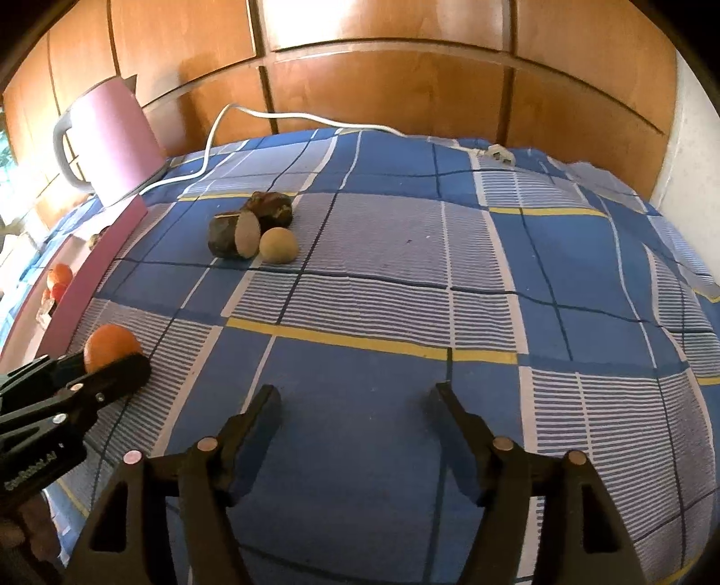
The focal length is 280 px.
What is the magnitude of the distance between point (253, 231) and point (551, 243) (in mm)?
240

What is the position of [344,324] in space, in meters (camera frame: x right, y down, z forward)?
(-0.005, 0.006, 0.150)

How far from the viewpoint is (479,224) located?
0.666 ft

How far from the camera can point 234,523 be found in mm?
83

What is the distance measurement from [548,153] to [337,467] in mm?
529

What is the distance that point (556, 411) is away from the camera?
0.345 ft

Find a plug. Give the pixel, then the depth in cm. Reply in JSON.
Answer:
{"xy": [497, 155], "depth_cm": 26.0}

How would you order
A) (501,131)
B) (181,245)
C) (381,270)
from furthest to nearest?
(501,131) > (181,245) > (381,270)

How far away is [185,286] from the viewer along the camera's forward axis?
0.18 meters

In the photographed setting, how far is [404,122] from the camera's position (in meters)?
0.36

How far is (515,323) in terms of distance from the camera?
14.1 centimetres

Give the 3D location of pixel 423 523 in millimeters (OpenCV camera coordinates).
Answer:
(27, 81, 83)

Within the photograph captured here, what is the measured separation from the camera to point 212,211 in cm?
24.6

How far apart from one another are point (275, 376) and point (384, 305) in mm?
71

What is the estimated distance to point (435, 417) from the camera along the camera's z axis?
0.10m

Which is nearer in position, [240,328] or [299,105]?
[240,328]

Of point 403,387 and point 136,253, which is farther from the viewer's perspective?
point 136,253

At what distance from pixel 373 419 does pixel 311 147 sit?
35.5cm
